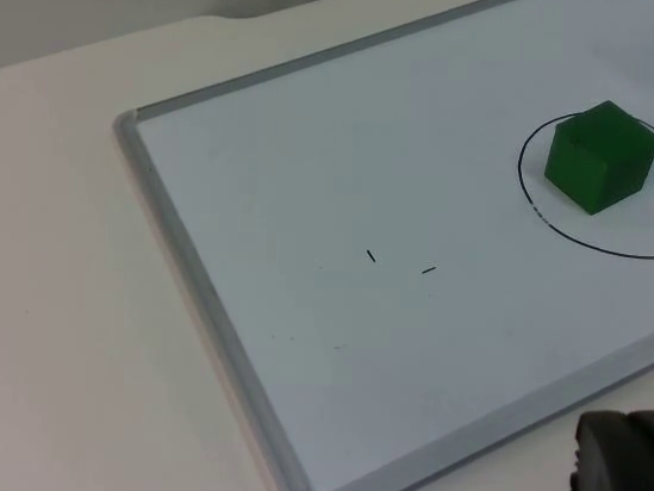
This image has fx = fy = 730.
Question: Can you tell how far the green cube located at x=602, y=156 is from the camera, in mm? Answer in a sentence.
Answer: The camera is 483 millimetres from the green cube located at x=602, y=156.

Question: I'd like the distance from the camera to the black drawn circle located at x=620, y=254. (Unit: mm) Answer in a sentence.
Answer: It's about 494 millimetres away.

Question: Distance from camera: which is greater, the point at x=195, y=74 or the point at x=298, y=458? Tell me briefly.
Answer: The point at x=195, y=74, by depth.

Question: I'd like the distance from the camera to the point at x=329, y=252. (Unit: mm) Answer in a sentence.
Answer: The depth is 510 millimetres.

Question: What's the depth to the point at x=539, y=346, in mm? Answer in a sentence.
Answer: It's roughly 448 millimetres from the lens.

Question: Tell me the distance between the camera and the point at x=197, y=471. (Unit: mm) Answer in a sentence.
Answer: I'd say 405 millimetres.

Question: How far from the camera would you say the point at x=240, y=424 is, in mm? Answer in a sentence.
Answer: The point at x=240, y=424 sits about 423 millimetres away.

